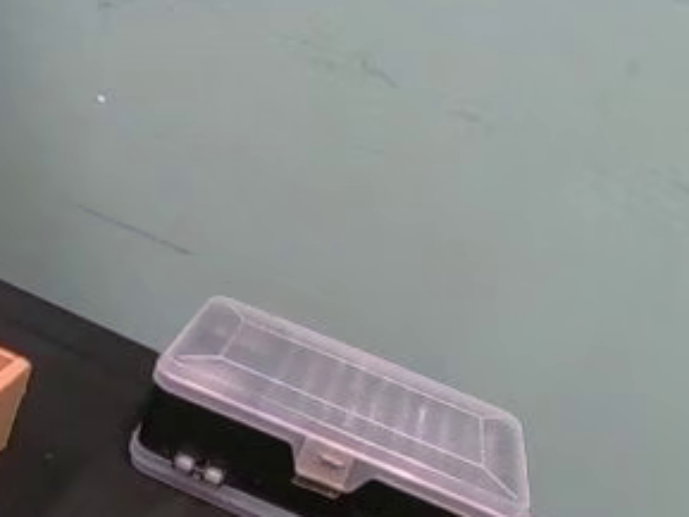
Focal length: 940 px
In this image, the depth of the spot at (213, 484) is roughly 36.4 cm.
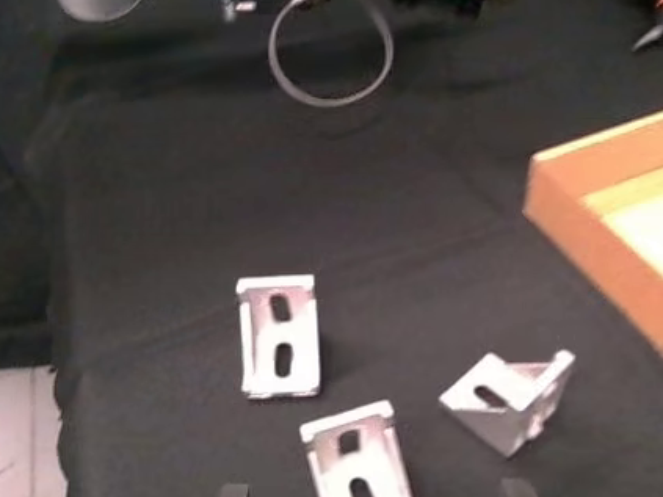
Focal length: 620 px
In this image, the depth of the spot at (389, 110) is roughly 45.8 cm.
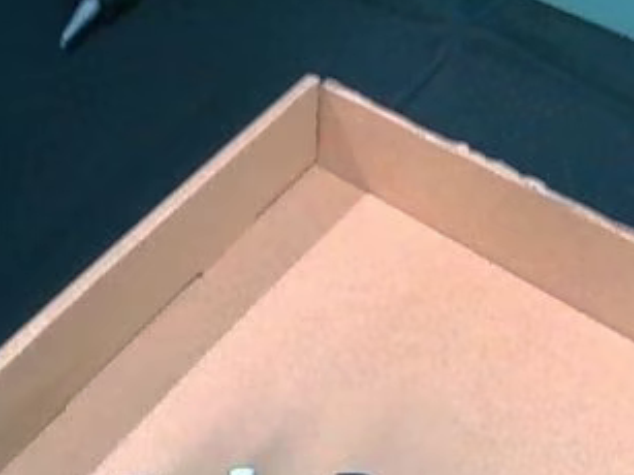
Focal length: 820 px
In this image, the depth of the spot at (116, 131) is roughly 31.7 cm.
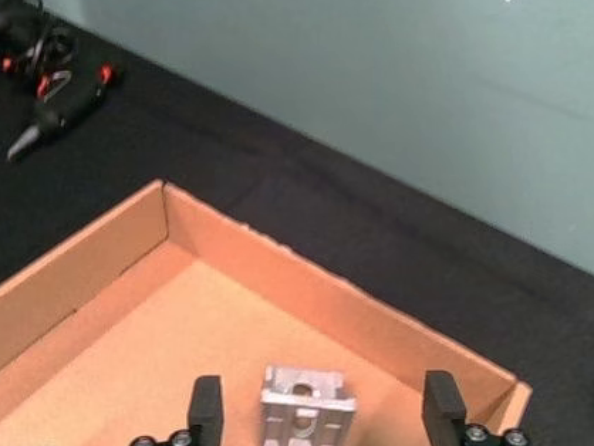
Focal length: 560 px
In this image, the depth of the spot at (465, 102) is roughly 61.7 cm.
